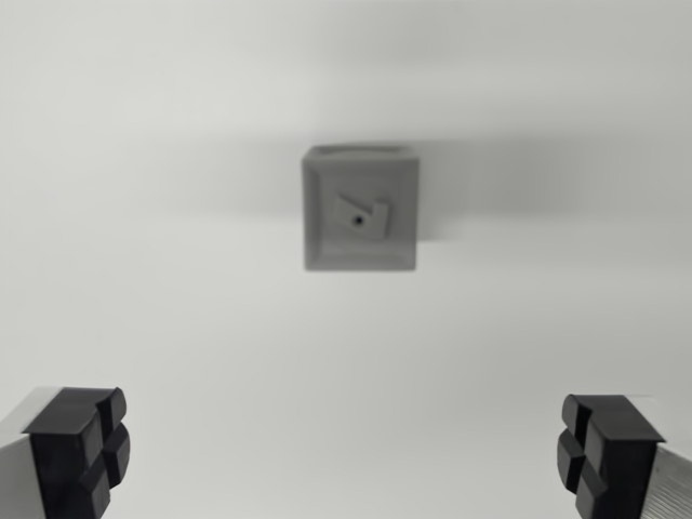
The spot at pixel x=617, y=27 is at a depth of 28.0 cm.
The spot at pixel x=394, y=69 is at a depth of 28.8 cm.
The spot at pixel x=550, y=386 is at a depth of 33.9 cm.
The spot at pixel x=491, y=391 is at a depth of 34.1 cm.
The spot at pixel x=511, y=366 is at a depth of 33.5 cm.
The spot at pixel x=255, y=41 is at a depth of 28.5 cm.
